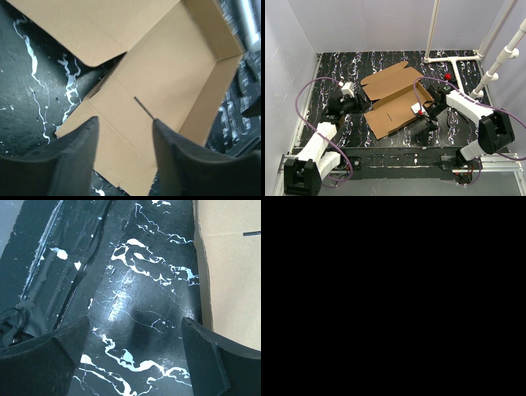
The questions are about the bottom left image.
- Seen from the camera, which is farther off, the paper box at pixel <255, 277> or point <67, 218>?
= point <67, 218>
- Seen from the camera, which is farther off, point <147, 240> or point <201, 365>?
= point <147, 240>
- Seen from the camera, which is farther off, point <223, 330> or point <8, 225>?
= point <8, 225>
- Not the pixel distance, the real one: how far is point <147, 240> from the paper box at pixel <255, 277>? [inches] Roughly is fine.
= 6
